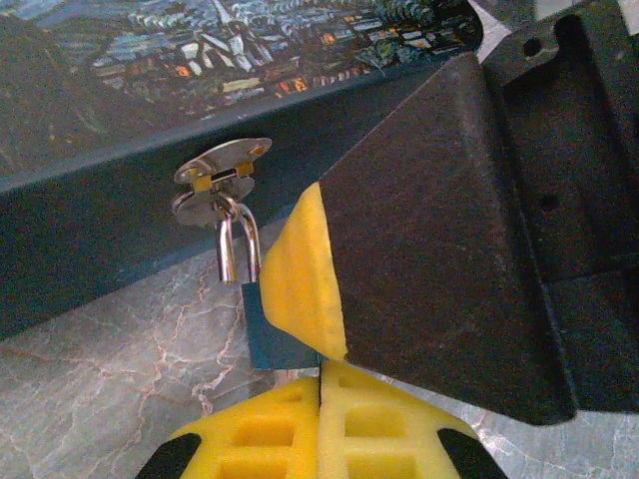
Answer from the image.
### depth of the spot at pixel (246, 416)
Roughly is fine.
7cm

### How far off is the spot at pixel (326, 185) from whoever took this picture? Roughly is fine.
7cm

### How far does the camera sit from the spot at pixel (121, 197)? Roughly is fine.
8cm

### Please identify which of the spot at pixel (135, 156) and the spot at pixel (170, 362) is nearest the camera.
the spot at pixel (135, 156)

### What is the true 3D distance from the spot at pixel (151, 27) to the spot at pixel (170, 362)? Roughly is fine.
9cm

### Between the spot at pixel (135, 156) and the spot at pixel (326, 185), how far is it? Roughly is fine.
4cm

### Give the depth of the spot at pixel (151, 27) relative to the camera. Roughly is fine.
8cm

